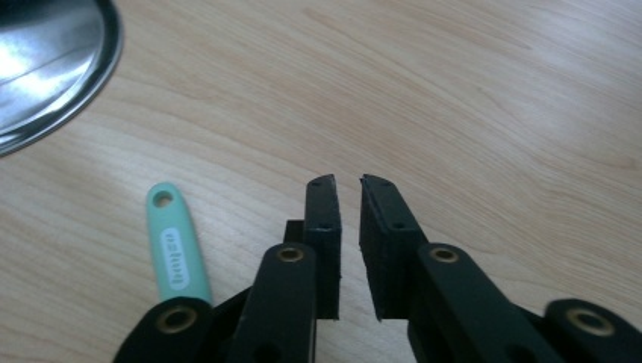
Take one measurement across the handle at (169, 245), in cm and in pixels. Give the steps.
True span ≈ 1.8 cm
Edges: (150, 249), (197, 240)
Apparent span = √((197 − 150)² + (249 − 240)²) = 48 px
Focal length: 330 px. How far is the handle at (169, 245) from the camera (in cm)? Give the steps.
Depth = focal length × true span ÷ apparent span = 330 × 1.8 ÷ 48 = 12.4 cm
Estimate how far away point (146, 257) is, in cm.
13.2
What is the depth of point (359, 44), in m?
0.20
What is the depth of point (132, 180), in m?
0.14
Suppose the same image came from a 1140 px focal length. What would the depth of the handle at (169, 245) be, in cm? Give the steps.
Depth = focal length × true span ÷ apparent span = 1140 × 1.8 ÷ 48 = 42.8 cm
